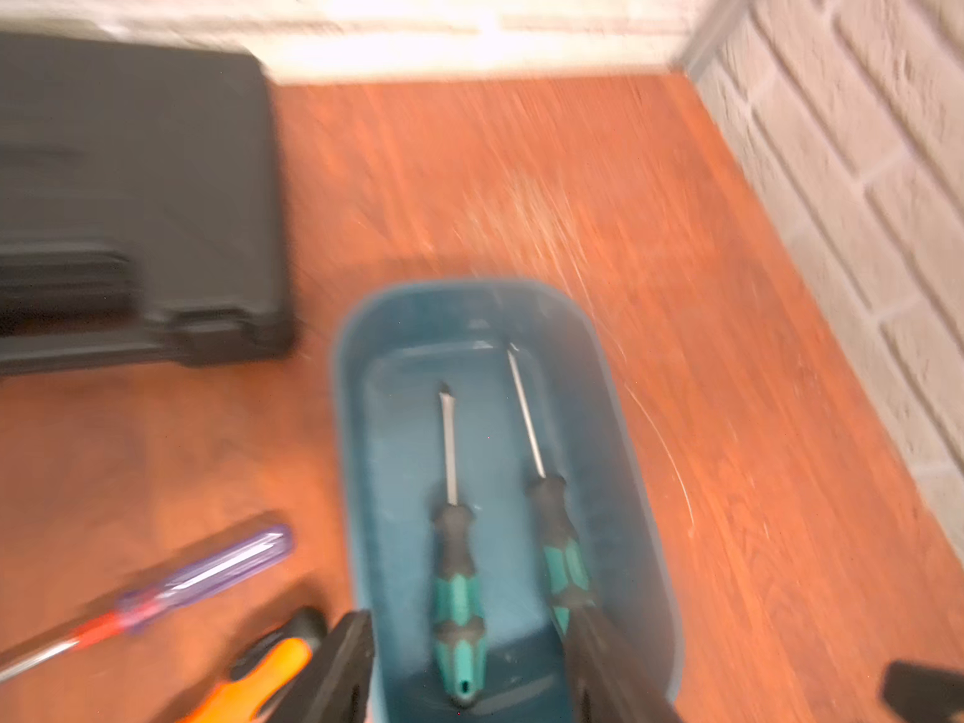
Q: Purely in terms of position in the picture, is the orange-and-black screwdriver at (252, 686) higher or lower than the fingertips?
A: lower
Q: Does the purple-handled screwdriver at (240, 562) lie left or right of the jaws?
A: left
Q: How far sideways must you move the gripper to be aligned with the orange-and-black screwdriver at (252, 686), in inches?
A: 4.4 to the left
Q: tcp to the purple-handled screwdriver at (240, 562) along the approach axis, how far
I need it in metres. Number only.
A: 0.105
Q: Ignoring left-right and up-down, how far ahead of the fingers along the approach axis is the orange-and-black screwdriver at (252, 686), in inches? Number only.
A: 2.3
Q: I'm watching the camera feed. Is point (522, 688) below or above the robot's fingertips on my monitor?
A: below
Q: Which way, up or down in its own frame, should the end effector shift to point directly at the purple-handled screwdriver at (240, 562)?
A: down
